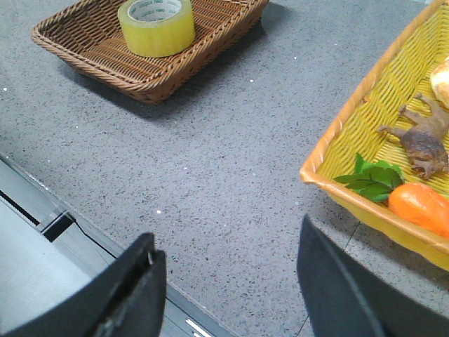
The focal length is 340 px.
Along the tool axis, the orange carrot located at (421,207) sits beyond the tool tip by 17 centimetres.
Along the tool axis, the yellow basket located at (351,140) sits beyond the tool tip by 24 centimetres.
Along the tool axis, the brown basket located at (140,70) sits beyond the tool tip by 43 centimetres.
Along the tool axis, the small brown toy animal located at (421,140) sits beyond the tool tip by 24 centimetres.
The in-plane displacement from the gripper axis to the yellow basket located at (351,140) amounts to 13 centimetres to the right and 3 centimetres down.
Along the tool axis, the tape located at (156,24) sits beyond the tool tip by 43 centimetres.
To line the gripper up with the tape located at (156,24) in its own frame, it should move 10 centimetres to the left and 8 centimetres up.
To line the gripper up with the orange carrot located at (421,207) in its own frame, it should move 17 centimetres to the right and 7 centimetres down.
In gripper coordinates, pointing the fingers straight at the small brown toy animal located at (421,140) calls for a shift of 20 centimetres to the right and 4 centimetres down.
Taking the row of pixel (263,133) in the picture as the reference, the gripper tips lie below it.
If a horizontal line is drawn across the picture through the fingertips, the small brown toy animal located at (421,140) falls above it.
